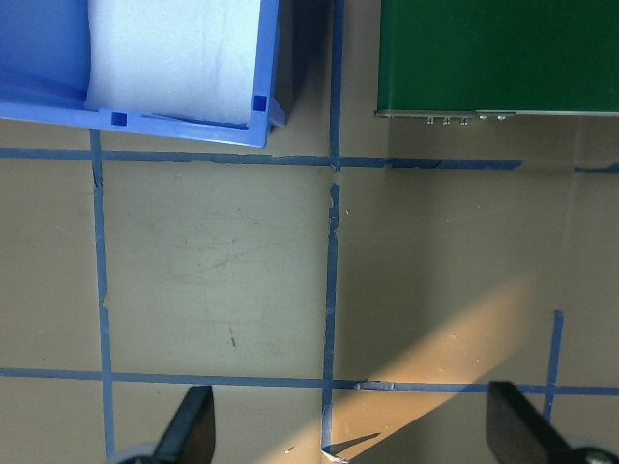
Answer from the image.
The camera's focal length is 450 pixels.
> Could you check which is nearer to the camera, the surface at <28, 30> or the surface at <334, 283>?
The surface at <28, 30>.
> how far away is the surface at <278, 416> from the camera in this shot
49.6 centimeters.
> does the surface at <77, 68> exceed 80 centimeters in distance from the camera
No.
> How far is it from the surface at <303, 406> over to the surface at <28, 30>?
42.9 centimeters.
